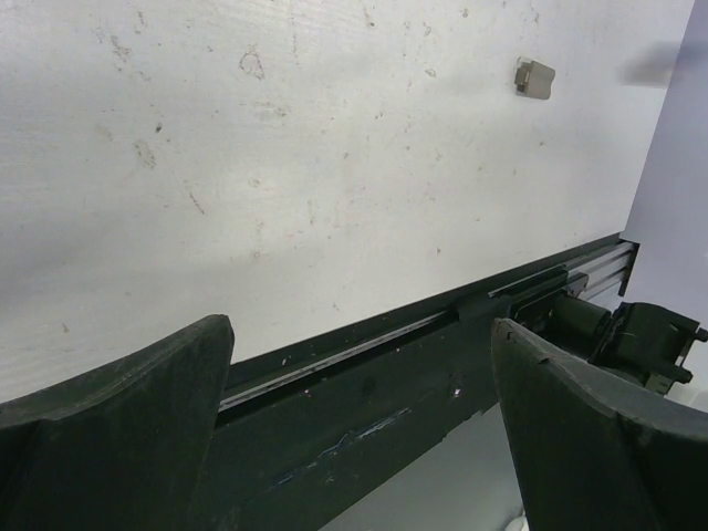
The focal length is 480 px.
Query: i need the depth for the spot at pixel (340, 483)
Report lengths in centimeters. A rough figure will do.
Result: 36 cm.
Query: whats closer to the camera the spot at pixel (370, 293) or the spot at pixel (2, 190)
Result: The spot at pixel (2, 190).
Query: Depth to the spot at pixel (125, 478), please. Report lengths in centimeters. A rough figure will do.
Result: 9 cm.
Query: I need the actual distance from the spot at pixel (125, 478) to the spot at pixel (170, 279), not the on-screen one. Report lengths in centimeters. A rough figure will do.
Result: 13 cm.
Query: camera to the spot at pixel (9, 336) distance pls
Report lengths in centimeters. A rough figure will do.
Result: 18 cm.
